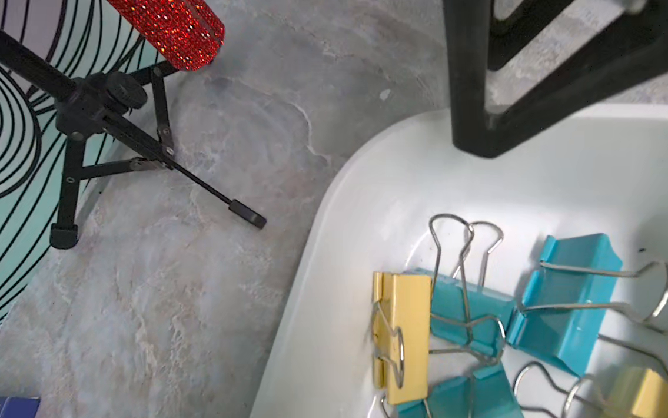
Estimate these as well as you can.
Point (235,342) sits 24.5 cm from the camera.
From the viewpoint of this photo, point (341,81) is 29.7 cm away.
The estimated depth of point (77,62) from the camera is 42.2 cm.
The real-world distance between point (201,272) and point (341,81) is approximately 15.6 cm.
Point (488,6) is at a depth of 8.7 cm.
When point (552,385) and point (201,272) are compared by distance to the camera, the closer is point (552,385).
